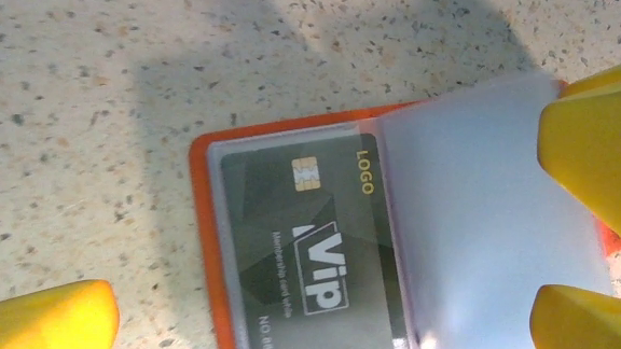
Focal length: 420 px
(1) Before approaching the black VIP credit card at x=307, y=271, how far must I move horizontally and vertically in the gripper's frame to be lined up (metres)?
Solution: left by 0.005m, then down by 0.028m
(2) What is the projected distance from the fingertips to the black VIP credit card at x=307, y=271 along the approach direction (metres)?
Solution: 0.041m
